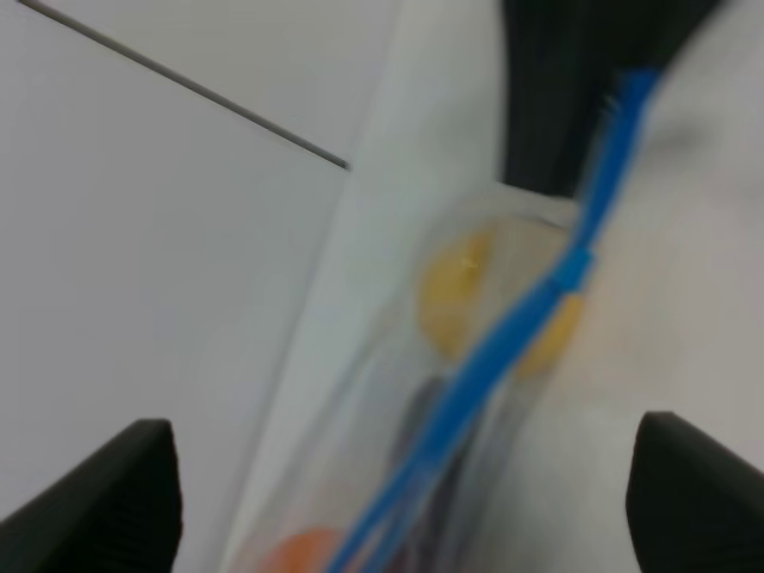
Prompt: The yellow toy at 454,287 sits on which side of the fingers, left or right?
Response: right

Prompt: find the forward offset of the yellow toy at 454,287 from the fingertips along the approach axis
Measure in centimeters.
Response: 32.3 centimeters

